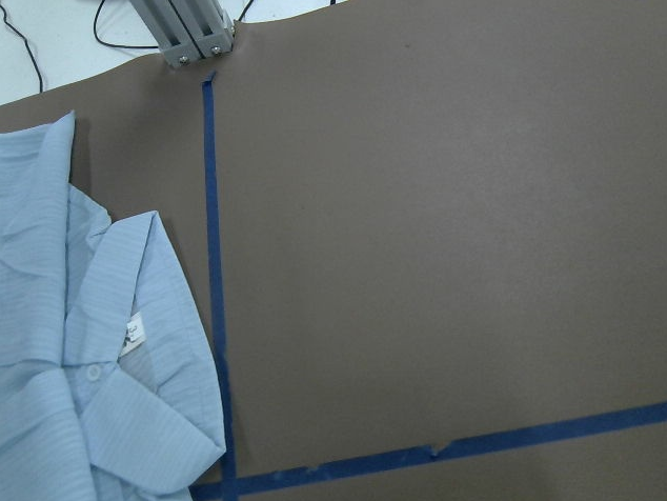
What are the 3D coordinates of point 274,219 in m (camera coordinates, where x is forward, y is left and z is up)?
(0.376, 0.046, 0.024)

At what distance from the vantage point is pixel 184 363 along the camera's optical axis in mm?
339

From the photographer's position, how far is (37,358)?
0.363 metres

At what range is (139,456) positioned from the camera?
1.032 ft

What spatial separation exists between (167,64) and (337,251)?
0.277m

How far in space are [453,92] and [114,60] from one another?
0.513 meters

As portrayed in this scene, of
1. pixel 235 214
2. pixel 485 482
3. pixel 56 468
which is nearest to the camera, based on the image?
pixel 485 482

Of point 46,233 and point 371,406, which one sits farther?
point 46,233

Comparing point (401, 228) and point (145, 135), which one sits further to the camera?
point (145, 135)

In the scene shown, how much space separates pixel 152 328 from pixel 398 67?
28.8 cm

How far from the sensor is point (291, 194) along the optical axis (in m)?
0.382

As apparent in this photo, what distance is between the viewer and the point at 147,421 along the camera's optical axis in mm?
326

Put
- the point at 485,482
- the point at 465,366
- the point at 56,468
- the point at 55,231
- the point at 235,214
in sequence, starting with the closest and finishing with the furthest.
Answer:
1. the point at 485,482
2. the point at 465,366
3. the point at 56,468
4. the point at 235,214
5. the point at 55,231

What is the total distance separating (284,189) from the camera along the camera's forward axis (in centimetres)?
38.5

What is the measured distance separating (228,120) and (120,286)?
16.9 cm

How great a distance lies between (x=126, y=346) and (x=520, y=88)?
0.355 meters

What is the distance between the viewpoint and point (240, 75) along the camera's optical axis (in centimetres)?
45.0

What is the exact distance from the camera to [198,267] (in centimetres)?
37.4

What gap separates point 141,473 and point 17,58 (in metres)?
0.696

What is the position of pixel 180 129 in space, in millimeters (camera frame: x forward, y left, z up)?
(439, 138, 109)

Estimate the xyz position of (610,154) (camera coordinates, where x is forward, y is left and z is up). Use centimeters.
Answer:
(33.4, -19.1, 6.6)

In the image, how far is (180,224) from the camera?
1.294 ft

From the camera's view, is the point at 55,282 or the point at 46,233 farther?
the point at 46,233
